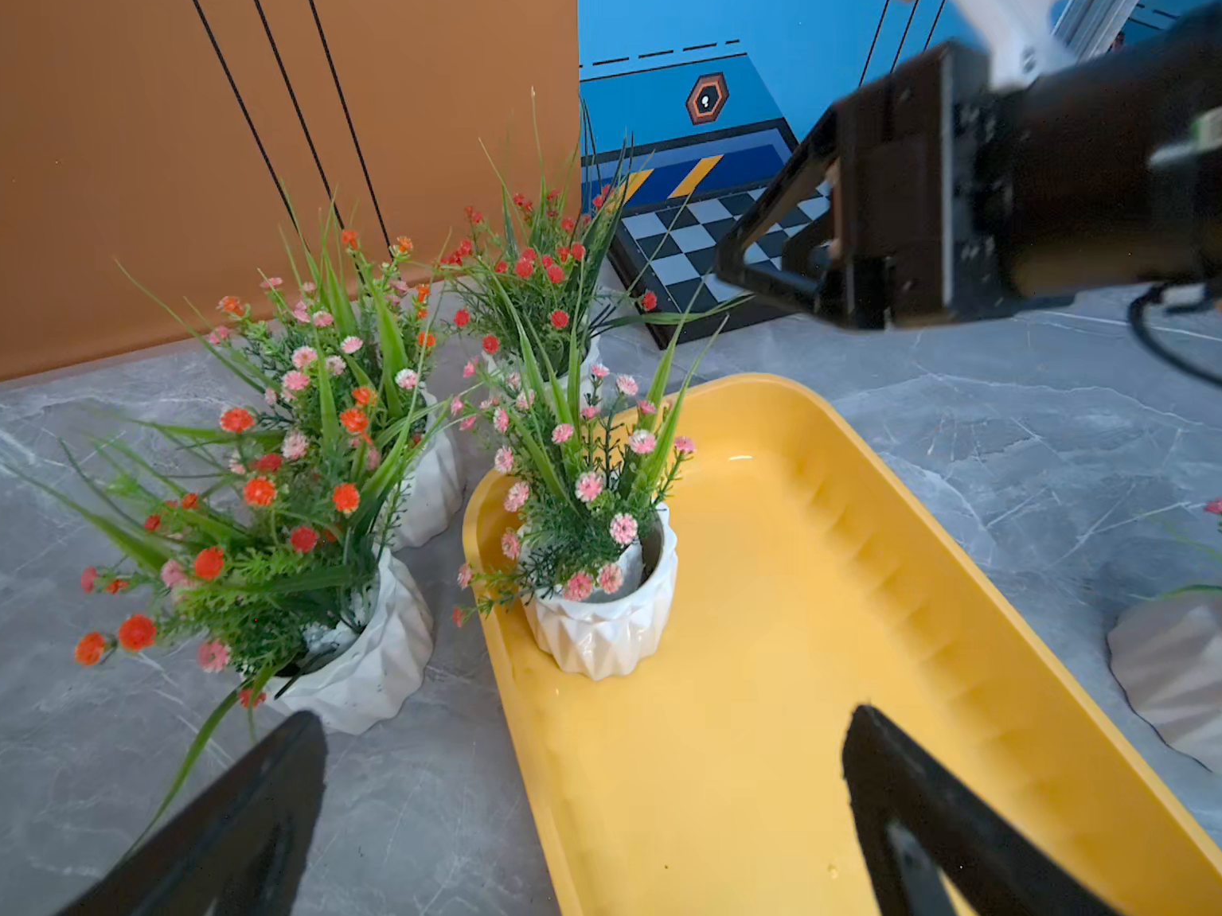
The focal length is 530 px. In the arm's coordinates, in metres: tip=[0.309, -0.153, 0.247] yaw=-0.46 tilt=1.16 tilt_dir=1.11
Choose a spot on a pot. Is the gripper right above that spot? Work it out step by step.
Pot: at (600, 636)
Spot straight below the gripper: (581, 848)
Gap right in the image ≈ 0.009 m
Gap up in the image ≈ 0.079 m
Image right, in the arm's axes = (cos(yaw), sin(yaw)) = (cos(-0.46), sin(-0.46)) = (0.896, -0.444)
Image up, in the arm's axes = (-sin(yaw), cos(yaw)) = (0.444, 0.896)
Move = gap right × image right + gap up × image up = 0.009 × (0.896, -0.444) + 0.079 × (0.444, 0.896) = (0.043, 0.067) m
Goal = tip + move = (0.309, -0.153) + (0.043, 0.067) = (0.352, -0.086) m
Length of the move = √(0.043² + 0.067²) = 0.080 m
Lined up (within 0.02 m)? 0.080 ≥ 0.02, so no
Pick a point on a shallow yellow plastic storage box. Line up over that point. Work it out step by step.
Shallow yellow plastic storage box: at (834, 606)
Spot straight below the gripper: (581, 848)
Gap right in the image ≈ 0.161 m
Gap up in the image ≈ 0.117 m
Image right, in the arm's axes = (cos(yaw), sin(yaw)) = (cos(-0.46), sin(-0.46)) = (0.896, -0.444)
Image up, in the arm's axes = (-sin(yaw), cos(yaw)) = (0.444, 0.896)
Move = gap right × image right + gap up × image up = 0.161 × (0.896, -0.444) + 0.117 × (0.444, 0.896) = (0.196, 0.033) m
Goal = tip + move = (0.309, -0.153) + (0.196, 0.033) = (0.505, -0.120) m
Length of the move = √(0.196² + 0.033²) = 0.199 m
Lined up to begin with (within 0.02 m)? 0.199 ≥ 0.02, so no
